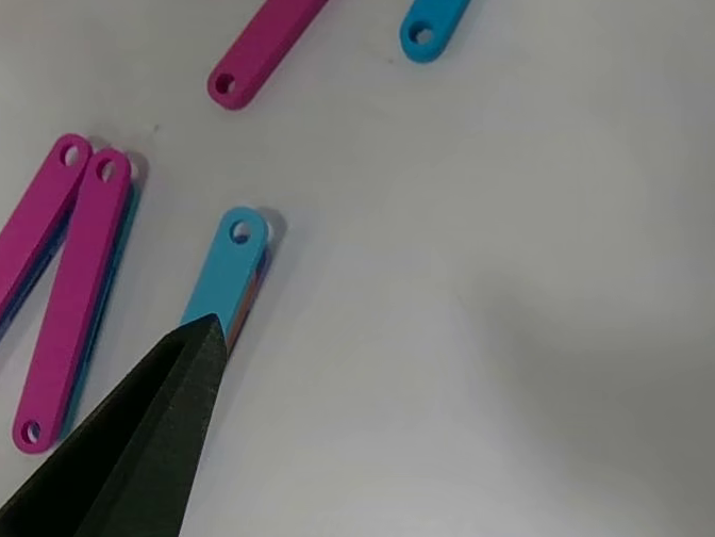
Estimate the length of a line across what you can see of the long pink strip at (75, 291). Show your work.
Physical span ≈ 12.8 cm
Edge pixels: (31, 452), (115, 150)
Span in the image = √((115 - 31)² + (452 - 150)²) = 313 px
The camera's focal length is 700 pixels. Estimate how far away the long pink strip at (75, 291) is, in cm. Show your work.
Distance from the camera = focal length × physical span / span in the image = 700 × 12.8 / 313 = 28.6 cm
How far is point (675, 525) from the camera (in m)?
0.23
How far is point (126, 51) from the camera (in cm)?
30.1
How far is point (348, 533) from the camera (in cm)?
25.6
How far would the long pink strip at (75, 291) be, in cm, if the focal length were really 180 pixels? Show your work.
Distance from the camera = focal length × physical span / span in the image = 180 × 12.8 / 313 = 7.4 cm
